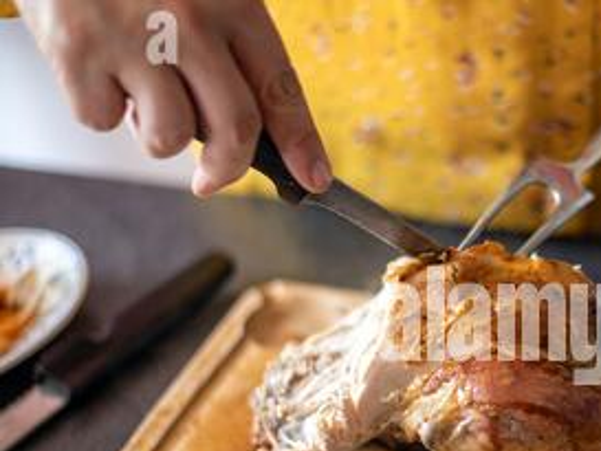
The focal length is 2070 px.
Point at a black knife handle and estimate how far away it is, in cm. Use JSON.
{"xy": [130, 328], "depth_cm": 102.3}
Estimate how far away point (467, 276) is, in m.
0.884
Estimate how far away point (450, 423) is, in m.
0.861
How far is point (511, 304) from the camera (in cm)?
87.4
